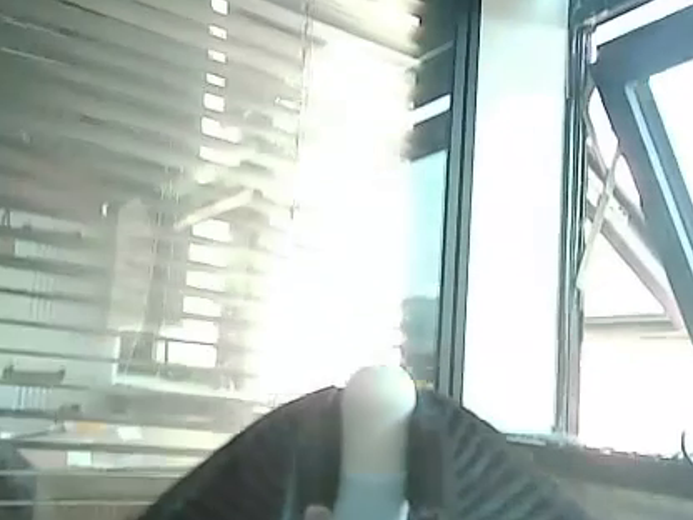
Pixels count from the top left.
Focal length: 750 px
(1) Pixel <142, 270> closer than 160 centimetres to the lens? Return a boolean.
Solution: true
(2) How do pixel <673, 55> and pixel <60, 157> compare, which is closer to the camera? Reply in plain English.
Solution: Pixel <60, 157> is nearer.
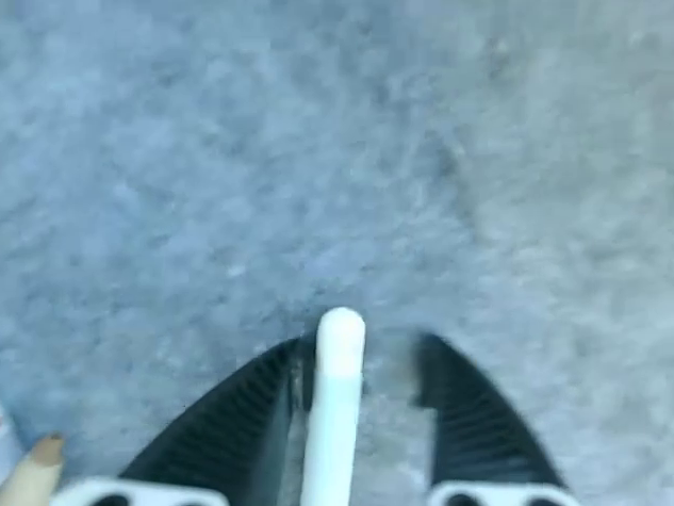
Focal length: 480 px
(3) Pixel <329, 349> closer than 7 centimetres to the lens? Return a boolean.
Solution: false
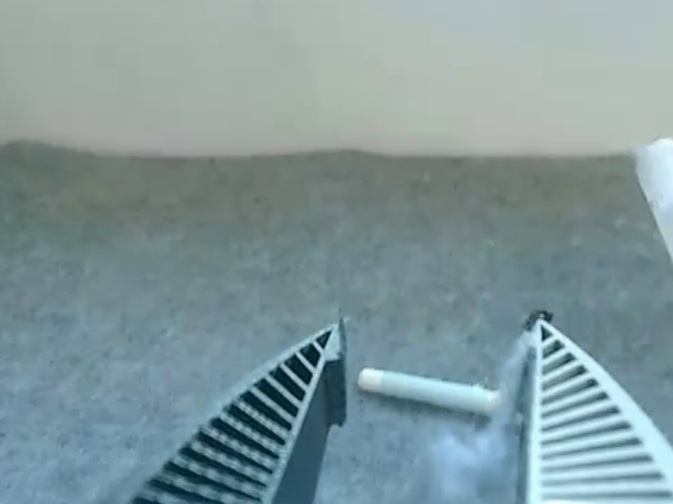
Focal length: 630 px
(4) Pixel <425, 430> closer than 80 centimetres to the lens? Return a boolean.
Solution: true
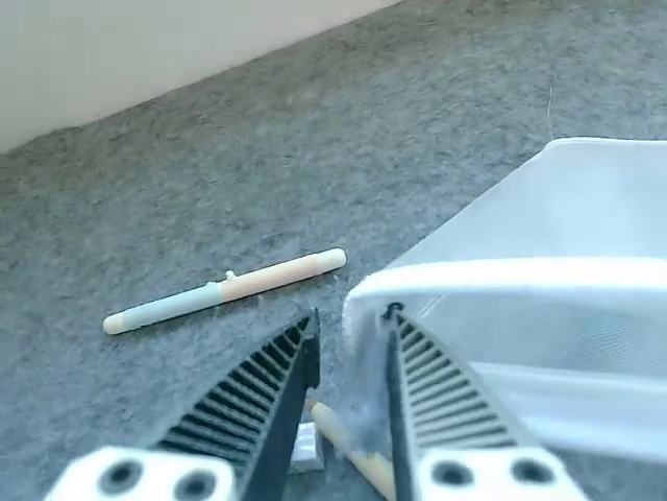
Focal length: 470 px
(5) Pixel <17, 150> closer than 70 centimetres to the lens? Return a boolean.
Solution: true
